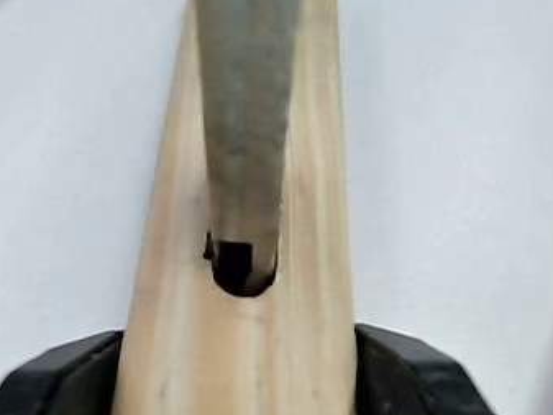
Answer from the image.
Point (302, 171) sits 11 centimeters from the camera.
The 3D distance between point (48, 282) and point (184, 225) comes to 4 centimeters.
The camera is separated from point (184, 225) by 9 centimeters.
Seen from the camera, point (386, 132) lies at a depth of 15 centimeters.
